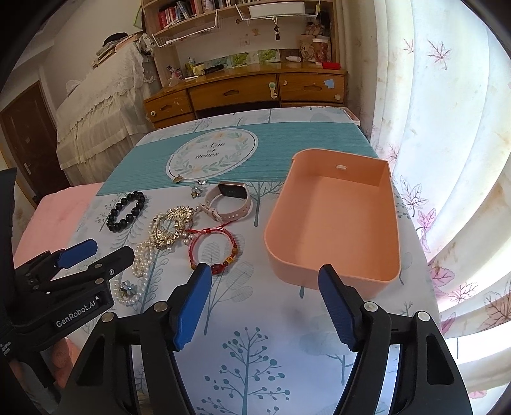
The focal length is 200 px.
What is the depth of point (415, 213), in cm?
39.8
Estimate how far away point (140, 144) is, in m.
0.518
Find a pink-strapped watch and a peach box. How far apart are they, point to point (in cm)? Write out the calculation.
Pink-strapped watch: at (229, 189), depth ~ 27.2 cm
Peach box: at (334, 212), depth ~ 23.9 cm
Gap in the image plane ~ 14.2 cm
Depth gap = 27.2 - 23.9 = 3.3 cm
Straight-line distance = sqrt(gap in the image plane**2 + depth gap**2) = sqrt(14.2**2 + 3.3**2) = 14.6 cm
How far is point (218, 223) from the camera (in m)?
0.255
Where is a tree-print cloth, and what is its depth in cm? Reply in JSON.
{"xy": [265, 349], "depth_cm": 15.2}
